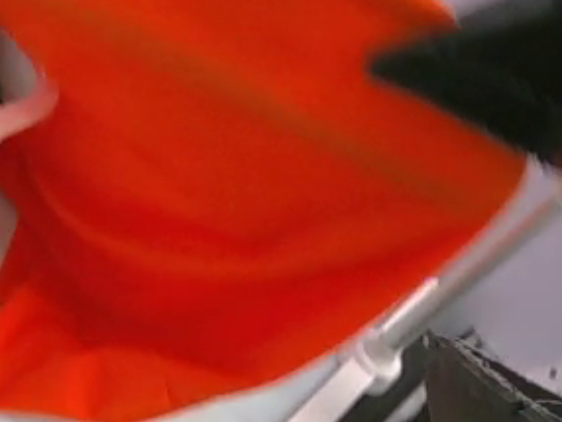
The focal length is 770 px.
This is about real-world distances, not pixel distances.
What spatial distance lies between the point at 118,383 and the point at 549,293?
0.556m

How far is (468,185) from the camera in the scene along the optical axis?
0.357m

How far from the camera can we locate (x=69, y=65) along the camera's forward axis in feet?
1.243

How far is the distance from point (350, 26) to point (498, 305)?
652 mm

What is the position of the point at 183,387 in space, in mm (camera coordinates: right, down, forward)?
(-62, 112, 479)

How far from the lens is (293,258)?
416 mm

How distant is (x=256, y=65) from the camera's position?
1.126ft

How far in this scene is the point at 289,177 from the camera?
1.258ft

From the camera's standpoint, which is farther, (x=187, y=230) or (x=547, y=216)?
(x=547, y=216)

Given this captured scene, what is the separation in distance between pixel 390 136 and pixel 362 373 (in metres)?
0.417

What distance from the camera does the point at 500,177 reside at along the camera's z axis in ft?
1.153

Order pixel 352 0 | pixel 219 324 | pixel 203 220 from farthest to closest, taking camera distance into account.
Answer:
pixel 219 324 > pixel 203 220 > pixel 352 0

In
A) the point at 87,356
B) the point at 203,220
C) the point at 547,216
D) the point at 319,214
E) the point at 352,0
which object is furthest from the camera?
the point at 547,216

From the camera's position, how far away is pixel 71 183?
1.586ft

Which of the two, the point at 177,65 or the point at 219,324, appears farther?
the point at 219,324

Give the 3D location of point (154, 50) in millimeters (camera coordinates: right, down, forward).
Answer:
(-57, -72, 345)

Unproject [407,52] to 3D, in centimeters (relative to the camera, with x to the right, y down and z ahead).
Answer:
(5.1, -6.5, 32.5)

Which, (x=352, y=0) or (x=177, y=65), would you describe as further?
(x=177, y=65)

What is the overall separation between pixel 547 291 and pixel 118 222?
1.887 feet

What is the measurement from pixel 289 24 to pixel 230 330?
0.203m

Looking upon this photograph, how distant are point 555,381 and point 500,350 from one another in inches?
14.14

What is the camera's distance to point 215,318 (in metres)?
0.465

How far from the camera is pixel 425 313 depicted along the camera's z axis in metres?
0.724
